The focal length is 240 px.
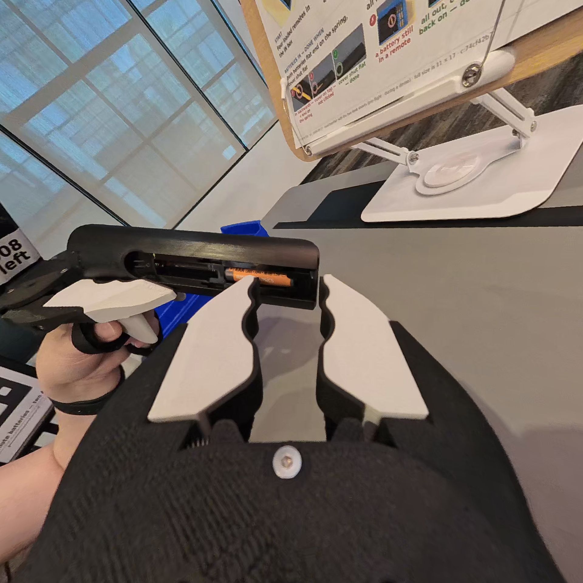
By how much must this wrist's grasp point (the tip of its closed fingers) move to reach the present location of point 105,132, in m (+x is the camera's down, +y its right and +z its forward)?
(-1.451, -1.707, 2.101)

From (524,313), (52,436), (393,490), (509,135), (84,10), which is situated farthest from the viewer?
(84,10)

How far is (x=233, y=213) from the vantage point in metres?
2.893

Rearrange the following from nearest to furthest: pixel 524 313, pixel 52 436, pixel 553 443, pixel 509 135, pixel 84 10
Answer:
pixel 553 443, pixel 524 313, pixel 509 135, pixel 52 436, pixel 84 10

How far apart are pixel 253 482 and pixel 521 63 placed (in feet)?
0.852

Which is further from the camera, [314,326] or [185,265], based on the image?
[314,326]

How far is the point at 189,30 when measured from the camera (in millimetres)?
2419

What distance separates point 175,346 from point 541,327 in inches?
9.15

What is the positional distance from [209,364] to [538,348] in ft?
0.700

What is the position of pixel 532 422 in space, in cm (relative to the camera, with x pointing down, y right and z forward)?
(7.8, 14.5, 14.7)

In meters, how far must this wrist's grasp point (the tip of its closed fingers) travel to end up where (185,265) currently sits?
0.069

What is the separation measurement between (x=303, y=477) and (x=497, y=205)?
31.8 cm

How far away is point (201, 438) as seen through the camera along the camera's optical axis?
65 millimetres

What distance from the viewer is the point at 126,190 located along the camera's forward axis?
240.2 cm

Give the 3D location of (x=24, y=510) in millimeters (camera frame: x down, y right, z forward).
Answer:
(252, -307, 282)

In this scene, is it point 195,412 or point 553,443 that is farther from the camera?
point 553,443

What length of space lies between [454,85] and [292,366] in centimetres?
29.2

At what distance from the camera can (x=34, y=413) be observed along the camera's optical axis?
70.4cm

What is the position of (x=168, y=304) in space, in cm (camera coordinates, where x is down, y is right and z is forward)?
(2.9, -27.4, 54.3)

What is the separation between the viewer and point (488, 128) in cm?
152.7

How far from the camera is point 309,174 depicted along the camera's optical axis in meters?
3.317

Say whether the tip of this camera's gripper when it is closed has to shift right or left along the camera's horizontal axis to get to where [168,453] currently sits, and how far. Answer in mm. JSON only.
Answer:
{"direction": "left", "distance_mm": 27}

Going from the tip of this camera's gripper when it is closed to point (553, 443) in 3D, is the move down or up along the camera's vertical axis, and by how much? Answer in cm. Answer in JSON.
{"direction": "down", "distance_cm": 9.1}

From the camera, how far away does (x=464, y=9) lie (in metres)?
0.160

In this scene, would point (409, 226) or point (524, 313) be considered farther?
point (409, 226)

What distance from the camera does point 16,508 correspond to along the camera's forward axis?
27.8 centimetres

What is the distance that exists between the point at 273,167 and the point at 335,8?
310.0cm
